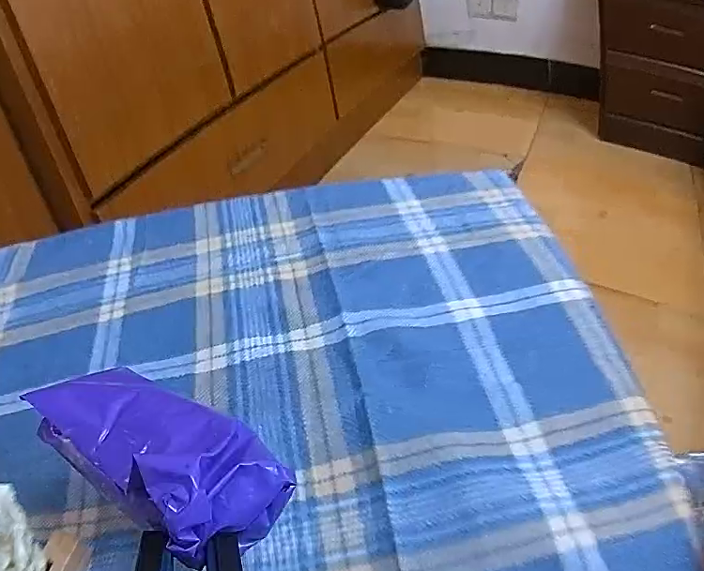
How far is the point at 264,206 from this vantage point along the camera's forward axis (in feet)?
1.032

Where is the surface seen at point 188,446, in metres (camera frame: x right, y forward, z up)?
(-0.035, 0.117, -0.034)

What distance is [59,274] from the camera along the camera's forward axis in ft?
0.936

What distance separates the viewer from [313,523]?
0.162 meters

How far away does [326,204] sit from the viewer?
310 millimetres

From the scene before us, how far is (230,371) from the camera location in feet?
0.710

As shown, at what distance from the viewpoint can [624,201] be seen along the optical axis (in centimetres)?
137.1

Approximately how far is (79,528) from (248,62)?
42.70 inches

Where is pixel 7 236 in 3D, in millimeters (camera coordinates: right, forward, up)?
(-498, 752, 91)

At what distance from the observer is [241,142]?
1130mm

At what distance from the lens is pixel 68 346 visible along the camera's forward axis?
23.8cm

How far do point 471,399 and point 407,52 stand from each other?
1905 mm

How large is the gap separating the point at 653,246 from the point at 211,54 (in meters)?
1.015

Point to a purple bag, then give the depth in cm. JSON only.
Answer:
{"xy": [165, 458], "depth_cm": 11.2}

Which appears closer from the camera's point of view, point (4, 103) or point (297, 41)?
point (4, 103)

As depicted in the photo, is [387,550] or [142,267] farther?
[142,267]

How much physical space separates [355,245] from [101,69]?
0.688 metres

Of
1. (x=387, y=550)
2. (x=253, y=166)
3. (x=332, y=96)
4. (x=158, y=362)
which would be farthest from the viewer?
(x=332, y=96)
